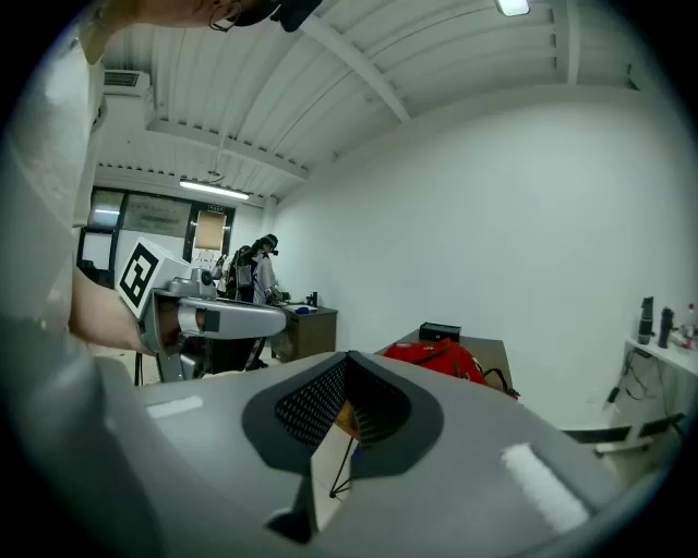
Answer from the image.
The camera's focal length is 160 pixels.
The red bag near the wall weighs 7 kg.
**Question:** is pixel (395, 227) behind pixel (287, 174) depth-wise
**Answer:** Nope.

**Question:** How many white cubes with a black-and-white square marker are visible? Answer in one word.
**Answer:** One

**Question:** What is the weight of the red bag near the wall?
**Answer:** The red bag weighs 7 kg.

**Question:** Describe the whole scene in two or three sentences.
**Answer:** This is a wide fisheye view of a white-walled room with a beamed ceiling, seen from above a grey gripper with dark, perforated jaws. On the left, a person's arm is beside another grey device carrying a marker cube, and someone wearing headgear stands near a desk farther back. A red bag lies by a table near the wall, and a white shelf on the right holds a few upright items.

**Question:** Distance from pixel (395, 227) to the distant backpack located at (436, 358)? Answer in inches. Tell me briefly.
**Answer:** Best guess: 47.1 inches.

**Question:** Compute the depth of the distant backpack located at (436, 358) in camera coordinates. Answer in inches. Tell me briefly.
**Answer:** That's 17.1 inches.

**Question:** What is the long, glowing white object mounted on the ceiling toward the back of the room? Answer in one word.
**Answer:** Light

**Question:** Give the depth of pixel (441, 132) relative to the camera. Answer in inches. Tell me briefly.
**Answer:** It's 42.6 inches away.

